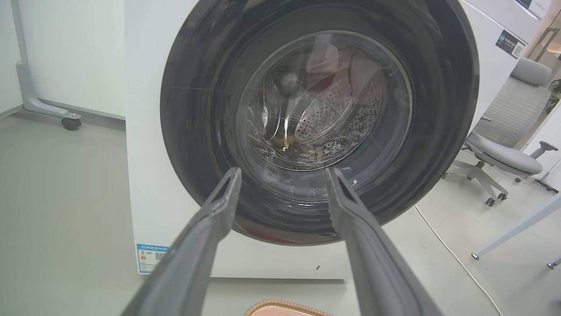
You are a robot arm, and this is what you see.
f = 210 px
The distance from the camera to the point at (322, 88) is 36.1 centimeters.
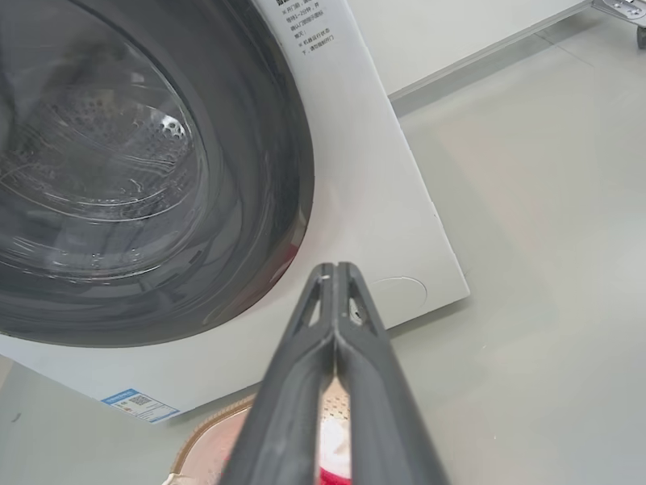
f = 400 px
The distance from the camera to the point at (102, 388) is 63.4 centimeters.
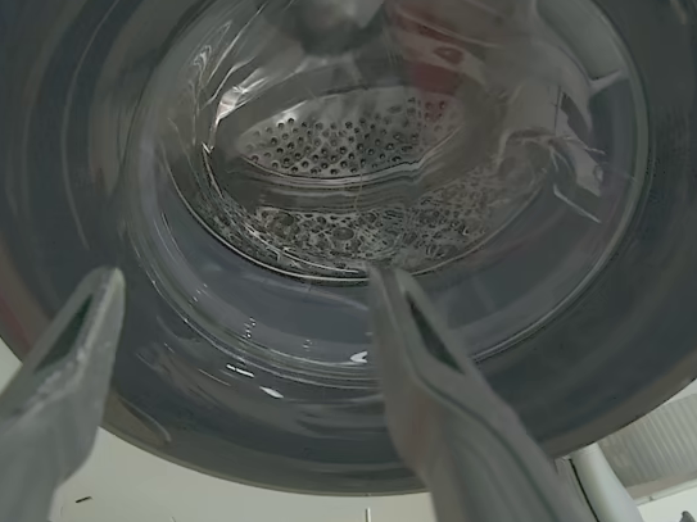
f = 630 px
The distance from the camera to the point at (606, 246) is 42.1 centimeters.
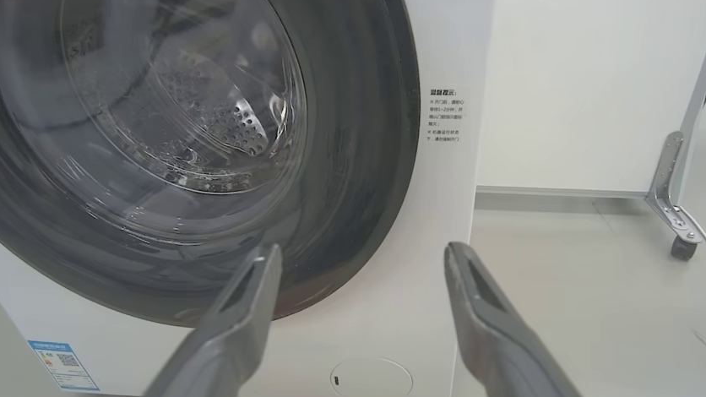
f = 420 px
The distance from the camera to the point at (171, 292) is 47.3 centimeters.
